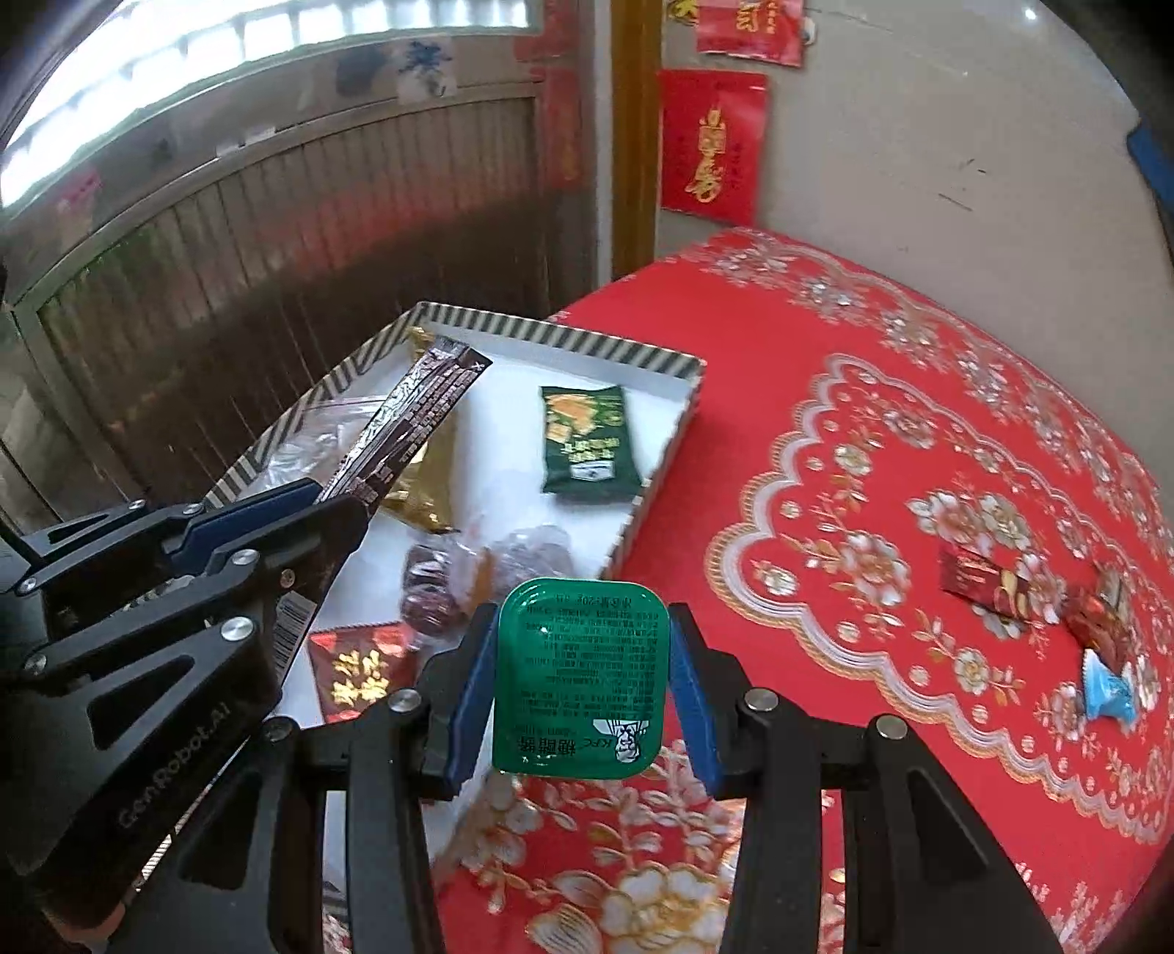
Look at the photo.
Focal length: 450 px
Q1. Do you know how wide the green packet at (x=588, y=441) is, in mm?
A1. 49 mm

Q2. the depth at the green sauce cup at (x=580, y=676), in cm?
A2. 10.5 cm

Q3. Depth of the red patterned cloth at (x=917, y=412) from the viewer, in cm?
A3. 28.8 cm

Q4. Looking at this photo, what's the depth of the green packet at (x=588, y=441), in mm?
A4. 247 mm

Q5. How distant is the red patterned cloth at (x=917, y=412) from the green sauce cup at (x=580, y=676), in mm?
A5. 346 mm

